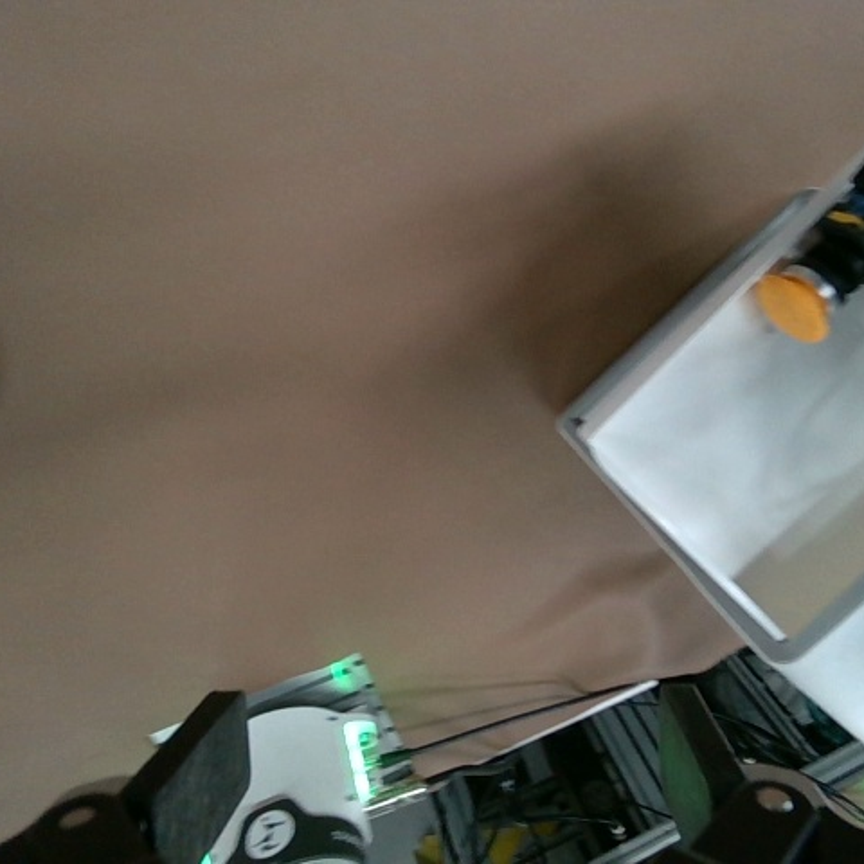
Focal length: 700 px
left shift needed to align gripper with the orange-yellow button? Answer yes or no.

no

How far ahead of the fingertips is the orange-yellow button, measured along the gripper's pointing direction (cm)?

23.8

What's the image-vertical offset of the orange-yellow button from the gripper's line in the wrist camera (cm)?

up 12.0

